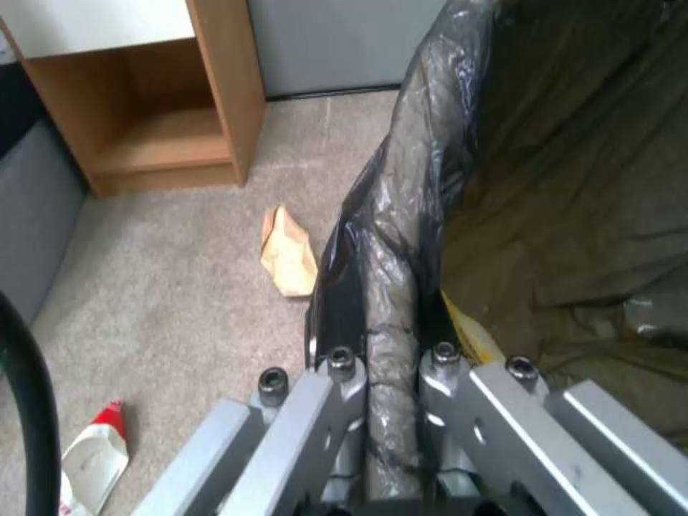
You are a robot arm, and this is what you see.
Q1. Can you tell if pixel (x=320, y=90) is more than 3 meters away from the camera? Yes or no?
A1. No.

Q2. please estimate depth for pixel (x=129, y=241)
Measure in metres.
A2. 0.812

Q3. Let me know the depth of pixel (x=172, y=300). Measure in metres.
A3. 0.712

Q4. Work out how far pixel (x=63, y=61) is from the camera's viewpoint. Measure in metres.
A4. 0.794

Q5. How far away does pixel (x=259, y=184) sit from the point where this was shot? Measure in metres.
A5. 0.889

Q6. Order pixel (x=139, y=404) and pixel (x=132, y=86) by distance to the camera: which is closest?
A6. pixel (x=139, y=404)

